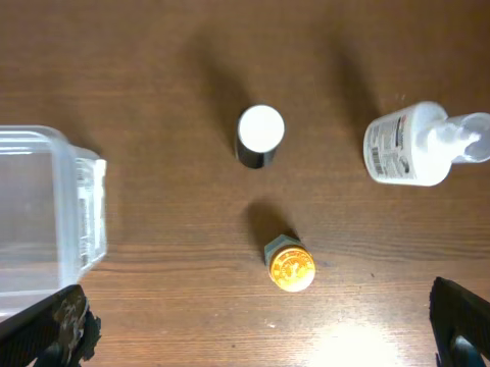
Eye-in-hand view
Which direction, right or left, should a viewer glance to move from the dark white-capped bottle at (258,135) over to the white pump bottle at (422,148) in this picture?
right
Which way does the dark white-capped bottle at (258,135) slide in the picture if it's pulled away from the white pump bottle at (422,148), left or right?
left
